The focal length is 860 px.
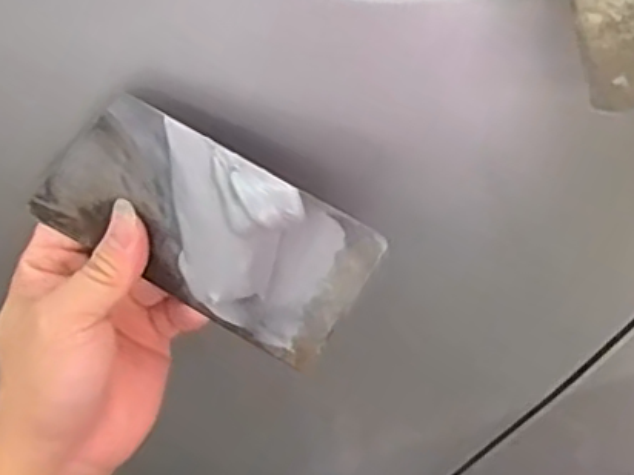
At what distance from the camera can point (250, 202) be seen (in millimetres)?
304

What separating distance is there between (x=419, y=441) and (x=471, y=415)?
0.109 ft

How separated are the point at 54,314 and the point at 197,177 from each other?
7.7 cm

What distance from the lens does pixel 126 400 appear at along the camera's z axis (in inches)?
13.98

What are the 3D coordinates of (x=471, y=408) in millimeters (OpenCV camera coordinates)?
(70, 78, 405)

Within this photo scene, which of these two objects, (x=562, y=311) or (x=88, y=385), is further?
(x=562, y=311)

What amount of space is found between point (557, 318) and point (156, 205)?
17.3cm

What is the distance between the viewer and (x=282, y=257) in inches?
12.72

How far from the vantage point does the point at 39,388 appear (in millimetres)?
315

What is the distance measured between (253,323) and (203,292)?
0.026m

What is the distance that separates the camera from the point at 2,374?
0.331 meters

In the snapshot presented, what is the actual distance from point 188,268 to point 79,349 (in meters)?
0.051

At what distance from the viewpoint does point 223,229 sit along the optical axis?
1.029 feet

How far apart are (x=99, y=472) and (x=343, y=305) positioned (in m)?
0.128

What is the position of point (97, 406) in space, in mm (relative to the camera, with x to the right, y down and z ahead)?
(-86, 66, 334)

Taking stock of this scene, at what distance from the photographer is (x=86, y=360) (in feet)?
1.054

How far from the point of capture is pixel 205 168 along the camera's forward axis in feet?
1.010

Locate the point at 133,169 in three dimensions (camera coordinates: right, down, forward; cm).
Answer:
(-7.1, -2.6, 32.4)

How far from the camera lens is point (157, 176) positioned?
1.053 ft
